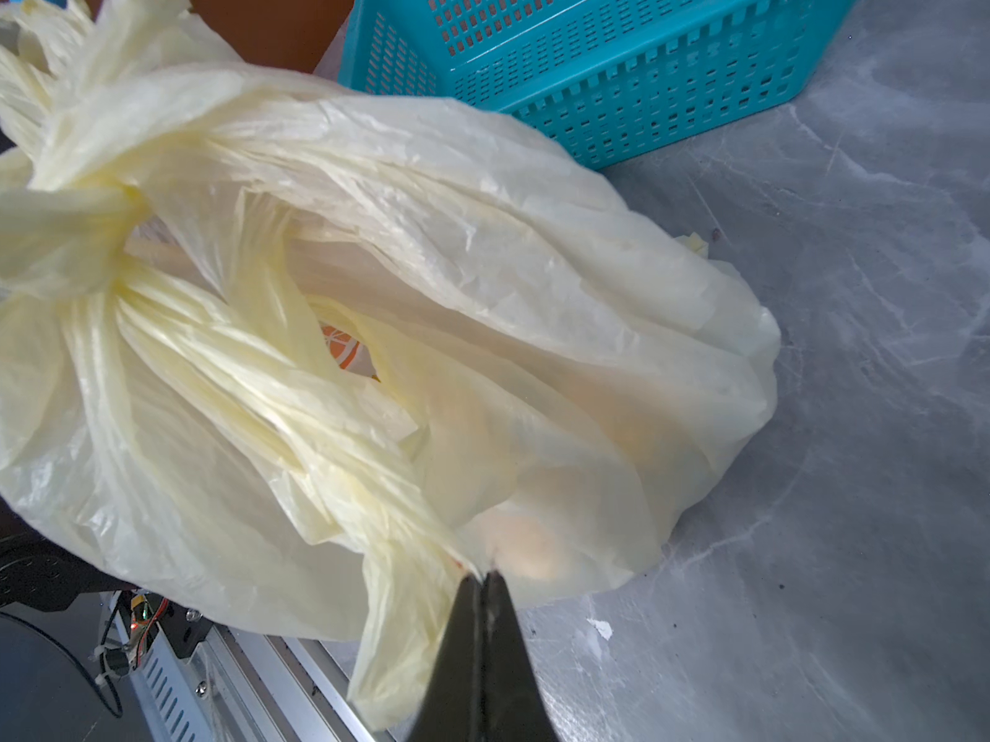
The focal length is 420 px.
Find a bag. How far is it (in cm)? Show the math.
Location: (213, 207)
Edges: (150, 588), (435, 99)
Apparent span = √((435 − 150)² + (588 − 99)²) = 566 px
Physical span ≈ 14.3 cm
Distance = focal length × physical span / apparent span = 420 × 14.3 / 566 = 10.6 cm
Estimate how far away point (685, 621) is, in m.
0.211
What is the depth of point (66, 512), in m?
0.106
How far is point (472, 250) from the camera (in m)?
0.101
